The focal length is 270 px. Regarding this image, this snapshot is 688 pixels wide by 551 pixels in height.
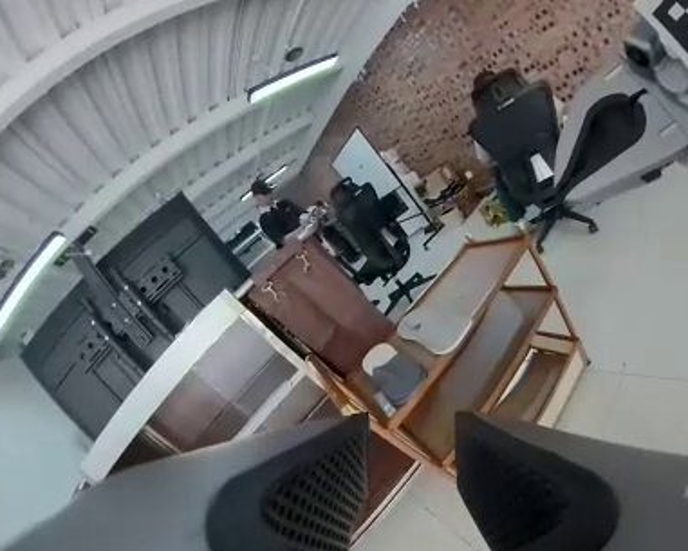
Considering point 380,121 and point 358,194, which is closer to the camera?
point 358,194

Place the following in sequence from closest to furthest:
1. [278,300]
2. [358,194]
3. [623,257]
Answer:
[278,300], [623,257], [358,194]

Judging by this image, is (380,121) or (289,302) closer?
(289,302)

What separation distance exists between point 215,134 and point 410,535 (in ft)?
14.191

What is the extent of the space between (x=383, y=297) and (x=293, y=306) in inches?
85.01

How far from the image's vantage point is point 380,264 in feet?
6.976

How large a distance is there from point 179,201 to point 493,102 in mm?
1733

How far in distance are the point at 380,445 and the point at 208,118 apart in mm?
3541

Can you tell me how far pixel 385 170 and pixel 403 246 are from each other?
153.4 cm

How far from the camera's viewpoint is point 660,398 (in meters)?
0.465

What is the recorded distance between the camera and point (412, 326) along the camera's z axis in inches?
29.39

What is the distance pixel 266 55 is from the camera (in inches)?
100.94

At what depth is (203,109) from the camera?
276.0 cm

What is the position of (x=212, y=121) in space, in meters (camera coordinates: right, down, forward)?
(-1.561, -1.714, 2.894)

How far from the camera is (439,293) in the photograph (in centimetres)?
81.1

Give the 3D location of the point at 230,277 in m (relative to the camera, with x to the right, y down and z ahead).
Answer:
(-0.578, 0.007, 1.398)

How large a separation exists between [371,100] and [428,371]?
400.8cm

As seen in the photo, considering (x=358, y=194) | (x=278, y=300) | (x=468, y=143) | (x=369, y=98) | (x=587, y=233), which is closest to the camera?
(x=278, y=300)

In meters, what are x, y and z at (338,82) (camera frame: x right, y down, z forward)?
(-0.207, -2.869, 3.678)

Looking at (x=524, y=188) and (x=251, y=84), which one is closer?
(x=524, y=188)

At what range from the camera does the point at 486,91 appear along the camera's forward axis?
1.223 m

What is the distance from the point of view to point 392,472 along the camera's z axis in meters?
0.953

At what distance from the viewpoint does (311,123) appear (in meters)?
4.749
